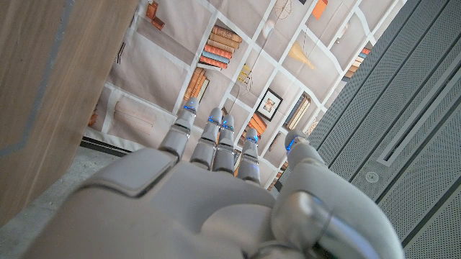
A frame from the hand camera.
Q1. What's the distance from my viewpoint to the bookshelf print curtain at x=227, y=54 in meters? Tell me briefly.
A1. 0.595 m, roughly.

